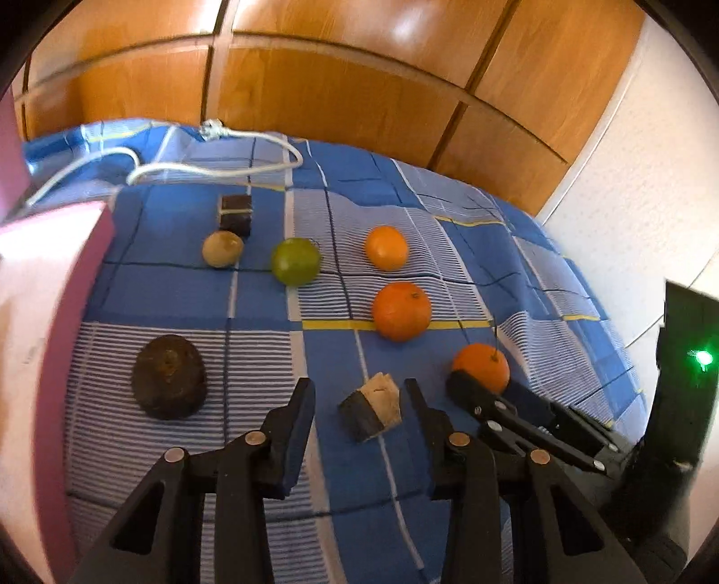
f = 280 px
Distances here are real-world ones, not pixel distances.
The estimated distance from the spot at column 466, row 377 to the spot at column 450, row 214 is 25.5cm.
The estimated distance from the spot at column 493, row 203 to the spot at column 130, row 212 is 52.7cm.
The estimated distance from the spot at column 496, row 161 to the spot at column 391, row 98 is 26.0cm.
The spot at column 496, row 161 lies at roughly 44.3cm from the camera.
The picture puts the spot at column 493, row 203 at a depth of 43.2cm.
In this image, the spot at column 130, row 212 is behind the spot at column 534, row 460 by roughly 9.9cm.
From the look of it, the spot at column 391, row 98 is 32.1cm from the camera.
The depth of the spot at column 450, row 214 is 33.3cm.
